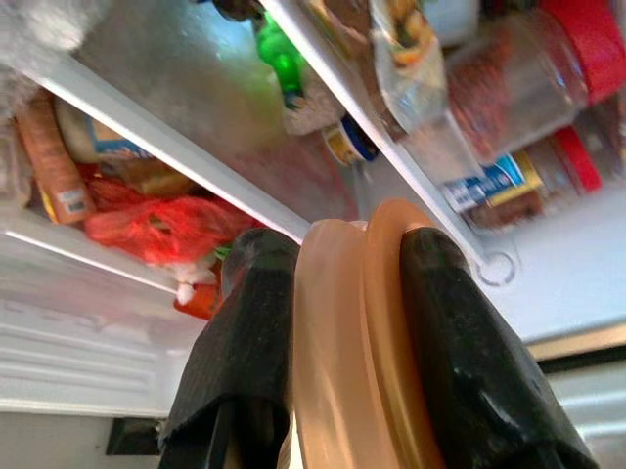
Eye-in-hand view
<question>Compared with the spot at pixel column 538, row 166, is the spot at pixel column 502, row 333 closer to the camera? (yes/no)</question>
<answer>yes</answer>
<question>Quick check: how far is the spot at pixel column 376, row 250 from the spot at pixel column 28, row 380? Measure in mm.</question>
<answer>775 mm</answer>
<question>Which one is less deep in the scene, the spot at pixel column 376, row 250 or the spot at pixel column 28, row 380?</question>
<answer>the spot at pixel column 376, row 250</answer>
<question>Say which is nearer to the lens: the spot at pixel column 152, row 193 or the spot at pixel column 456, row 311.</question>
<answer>the spot at pixel column 456, row 311</answer>
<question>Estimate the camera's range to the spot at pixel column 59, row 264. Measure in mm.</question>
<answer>486 mm</answer>
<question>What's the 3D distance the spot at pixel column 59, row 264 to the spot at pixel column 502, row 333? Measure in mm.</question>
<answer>551 mm</answer>
